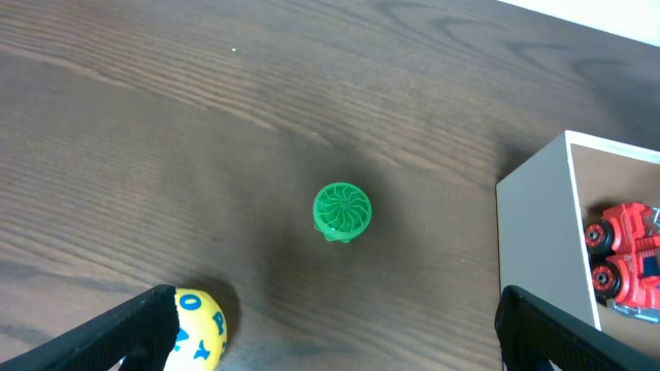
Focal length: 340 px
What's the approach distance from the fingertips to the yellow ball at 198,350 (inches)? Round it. Approximately 3 in.
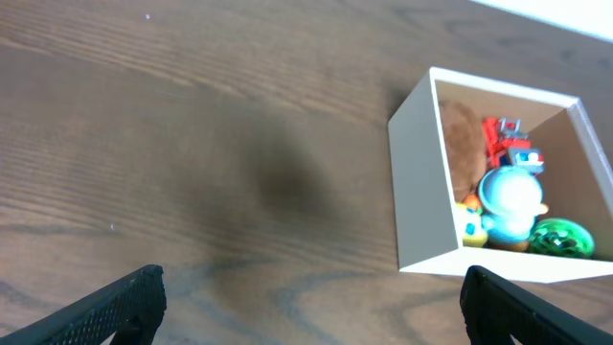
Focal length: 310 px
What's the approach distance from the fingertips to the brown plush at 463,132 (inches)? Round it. Approximately 9 in.
